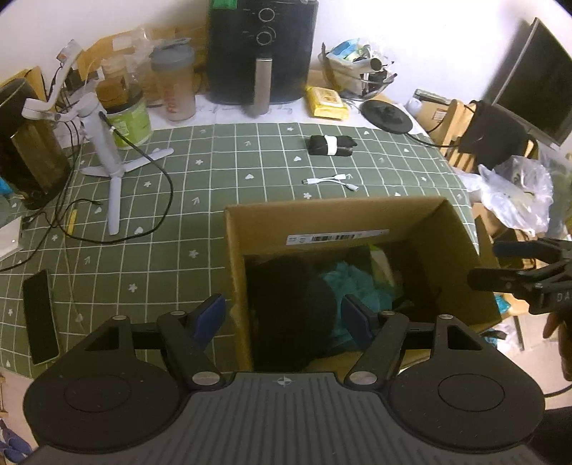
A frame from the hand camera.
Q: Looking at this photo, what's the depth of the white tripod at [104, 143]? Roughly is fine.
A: 34cm.
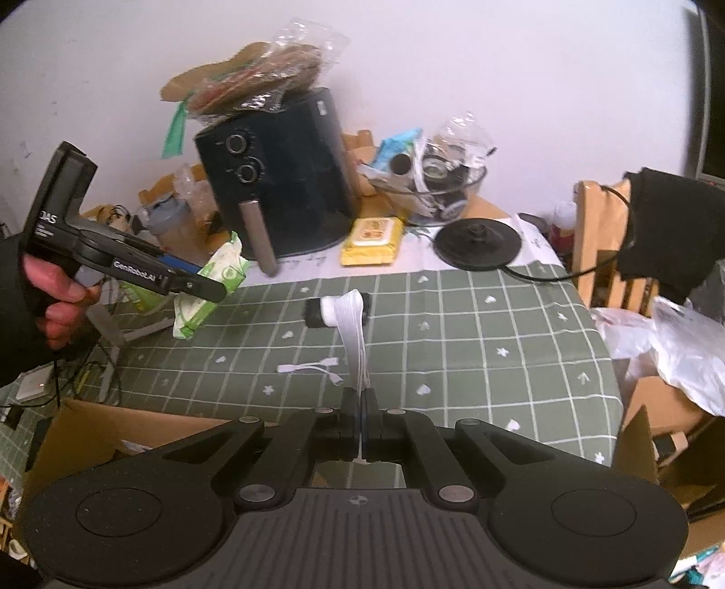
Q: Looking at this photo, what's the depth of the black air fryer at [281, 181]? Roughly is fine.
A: 52cm.
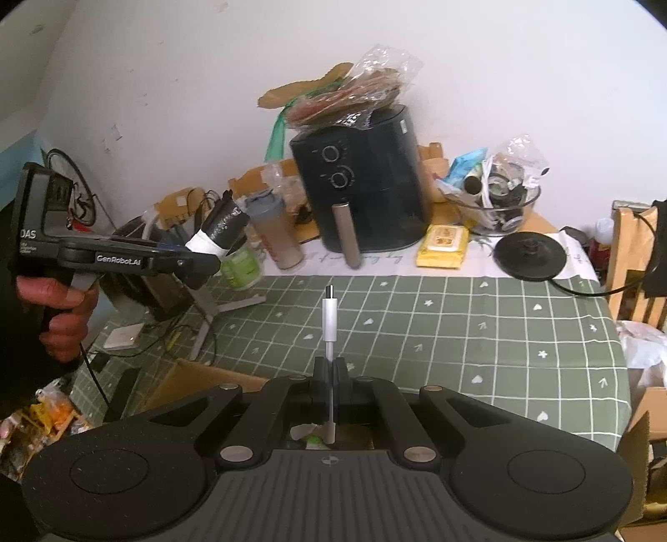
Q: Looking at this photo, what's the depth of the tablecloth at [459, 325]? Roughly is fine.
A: 46cm.
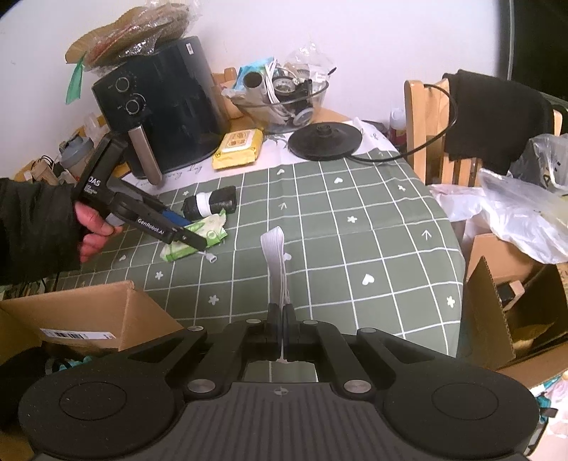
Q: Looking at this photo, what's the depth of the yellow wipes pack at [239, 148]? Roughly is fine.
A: 50cm.
